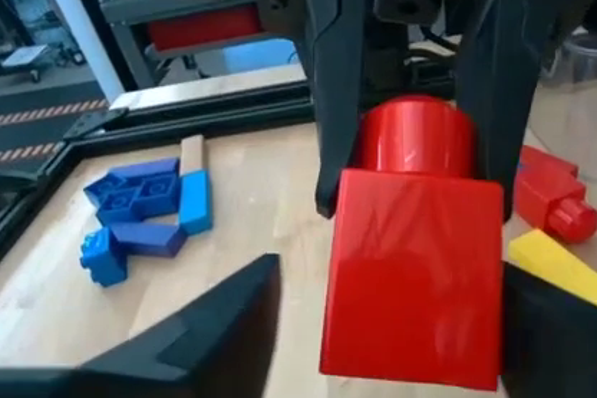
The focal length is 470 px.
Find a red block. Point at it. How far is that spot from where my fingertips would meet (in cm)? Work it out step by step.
Where the fingertips would meet: pixel (382, 282), depth ~ 11.0 cm
Red block: pixel (551, 206), depth ~ 30.0 cm
Forward = object depth - fingertip depth = 30.0 - 11.0 = 19.0 cm
Right of the fingertips ~ 12.7 cm
Down from the fingertips ~ -1.6 cm
Straight-line distance = sqrt(forward**2 + right**2 + down**2) = sqrt(19.0**2 + 12.7**2 + (-1.6)**2) = 22.9 cm
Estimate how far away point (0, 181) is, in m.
0.462
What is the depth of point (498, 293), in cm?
8.1
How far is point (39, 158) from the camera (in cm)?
235.1
